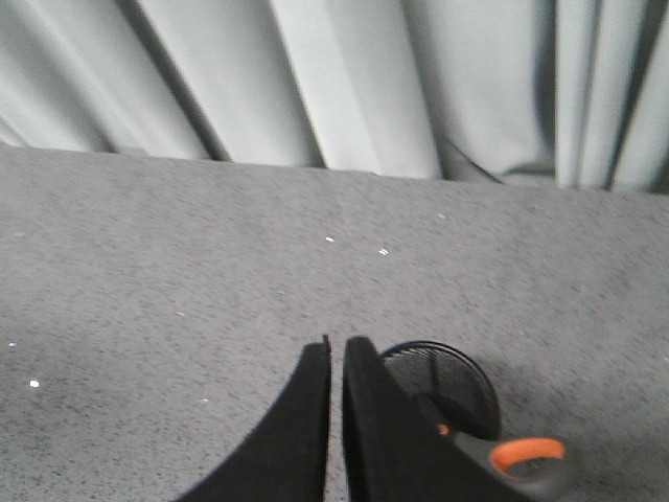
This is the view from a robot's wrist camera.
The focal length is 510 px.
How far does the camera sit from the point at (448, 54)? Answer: 46.1 centimetres
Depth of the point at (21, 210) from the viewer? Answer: 64.0 centimetres
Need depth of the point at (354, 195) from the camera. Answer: 55.2 centimetres
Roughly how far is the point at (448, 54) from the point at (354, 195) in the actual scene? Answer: 16.9 centimetres
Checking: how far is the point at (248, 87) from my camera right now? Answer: 52.1 centimetres
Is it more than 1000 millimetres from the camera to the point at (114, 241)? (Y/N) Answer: N
